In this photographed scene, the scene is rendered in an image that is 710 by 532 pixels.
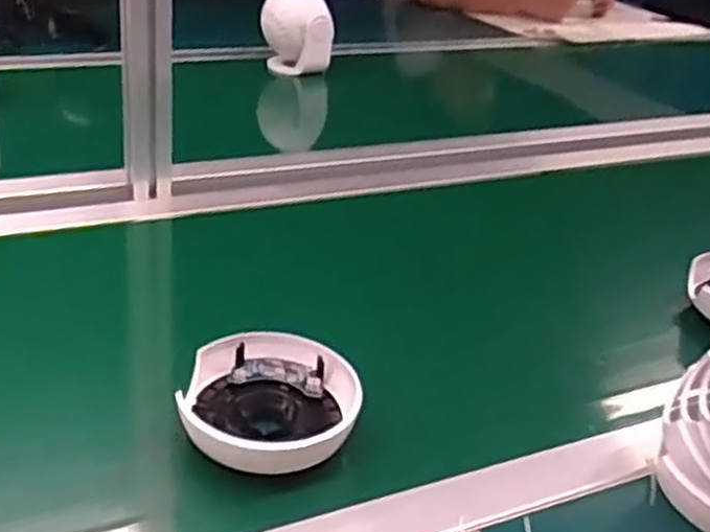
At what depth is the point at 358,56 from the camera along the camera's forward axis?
2.07 m

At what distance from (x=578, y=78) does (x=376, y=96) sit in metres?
0.72

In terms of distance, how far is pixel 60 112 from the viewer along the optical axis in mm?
1314

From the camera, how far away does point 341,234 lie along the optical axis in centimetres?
96.9

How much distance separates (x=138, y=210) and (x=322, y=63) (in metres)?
0.54

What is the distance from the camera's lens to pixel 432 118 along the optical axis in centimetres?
220.3

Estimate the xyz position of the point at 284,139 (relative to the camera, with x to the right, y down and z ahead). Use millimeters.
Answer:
(-116, -208, 1320)

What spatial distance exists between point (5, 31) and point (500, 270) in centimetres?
93.5

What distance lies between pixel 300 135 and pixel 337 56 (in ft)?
2.69

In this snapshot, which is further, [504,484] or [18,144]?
[18,144]

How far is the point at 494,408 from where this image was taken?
2.836 ft

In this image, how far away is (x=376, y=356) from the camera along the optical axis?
3.062ft

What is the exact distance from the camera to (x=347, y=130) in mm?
2154

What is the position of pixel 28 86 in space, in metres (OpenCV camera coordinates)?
(-0.525, -0.289, 1.267)

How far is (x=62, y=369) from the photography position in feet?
3.30

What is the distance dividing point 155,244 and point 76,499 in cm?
35.8

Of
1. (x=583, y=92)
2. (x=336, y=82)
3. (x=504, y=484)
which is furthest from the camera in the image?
(x=336, y=82)

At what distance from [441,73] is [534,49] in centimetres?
60.5

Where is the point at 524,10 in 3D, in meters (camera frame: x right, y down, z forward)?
(0.372, -0.564, 1.800)

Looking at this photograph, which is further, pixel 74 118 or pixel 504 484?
pixel 74 118

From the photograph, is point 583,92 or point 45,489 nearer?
point 45,489

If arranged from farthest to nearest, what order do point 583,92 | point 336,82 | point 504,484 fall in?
point 336,82, point 583,92, point 504,484

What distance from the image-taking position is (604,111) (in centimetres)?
147.5
